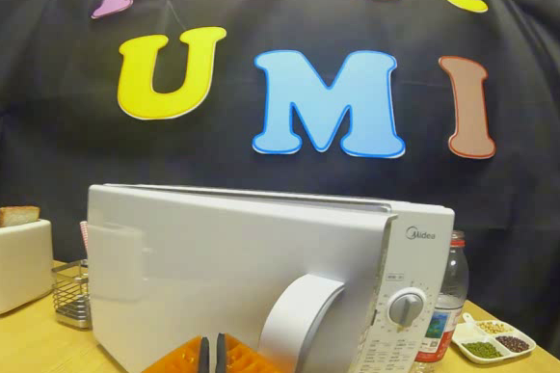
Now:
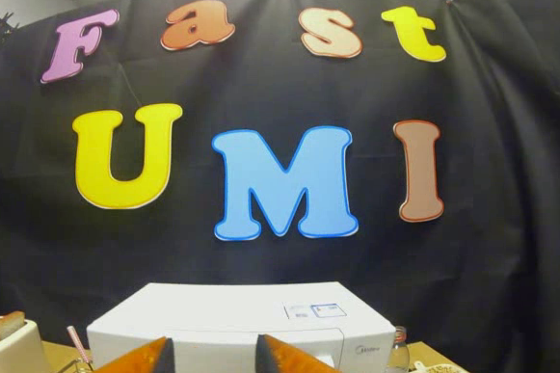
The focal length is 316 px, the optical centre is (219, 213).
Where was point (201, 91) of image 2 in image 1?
[246, 19]
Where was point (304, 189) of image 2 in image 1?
[347, 106]
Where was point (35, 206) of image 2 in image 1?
[74, 124]
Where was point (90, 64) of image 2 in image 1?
[139, 0]
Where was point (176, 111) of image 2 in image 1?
[220, 32]
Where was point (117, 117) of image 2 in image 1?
[162, 40]
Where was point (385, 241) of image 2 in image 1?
[435, 170]
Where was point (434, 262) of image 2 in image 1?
[484, 204]
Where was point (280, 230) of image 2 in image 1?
[322, 146]
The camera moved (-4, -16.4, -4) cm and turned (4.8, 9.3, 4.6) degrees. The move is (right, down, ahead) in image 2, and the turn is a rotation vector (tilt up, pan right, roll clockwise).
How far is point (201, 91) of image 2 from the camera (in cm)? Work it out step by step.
In image 1: (246, 19)
Lens distortion: too large to triangulate
Estimated depth ~ 76.9 cm
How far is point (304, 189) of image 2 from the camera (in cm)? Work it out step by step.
In image 1: (347, 106)
Lens distortion: too large to triangulate
Estimated depth ~ 70.5 cm
